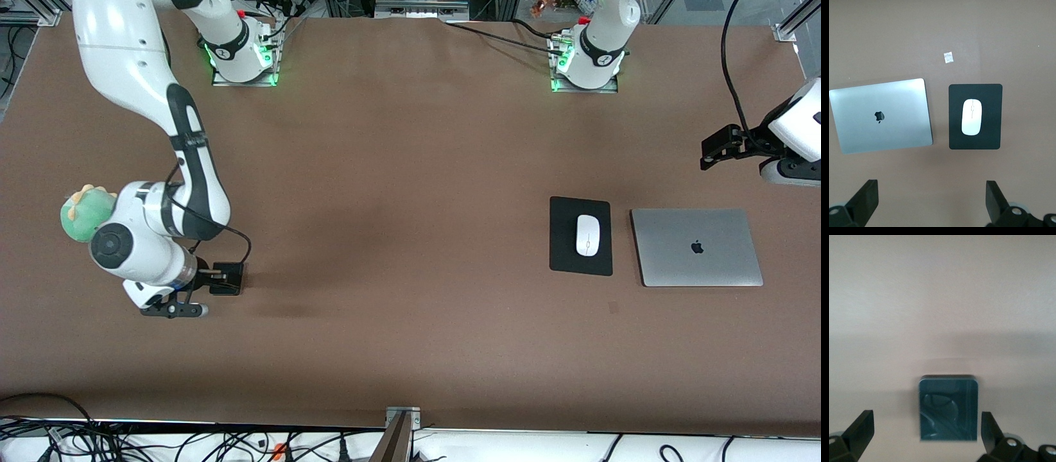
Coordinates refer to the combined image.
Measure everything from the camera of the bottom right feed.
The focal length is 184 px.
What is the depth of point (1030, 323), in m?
0.226
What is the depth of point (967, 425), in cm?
23.3
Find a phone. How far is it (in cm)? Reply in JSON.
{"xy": [949, 407], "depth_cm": 23.0}
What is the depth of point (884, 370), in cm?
23.8
